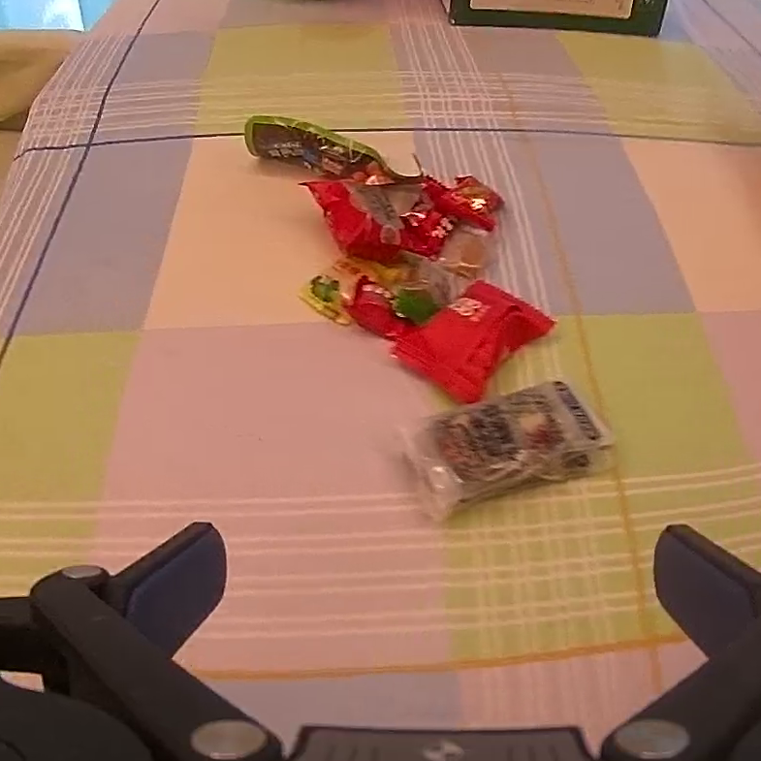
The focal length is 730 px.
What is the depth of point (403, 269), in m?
0.367
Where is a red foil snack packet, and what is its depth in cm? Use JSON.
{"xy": [490, 324], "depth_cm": 33.6}
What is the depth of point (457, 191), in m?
0.395
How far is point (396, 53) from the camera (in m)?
0.551
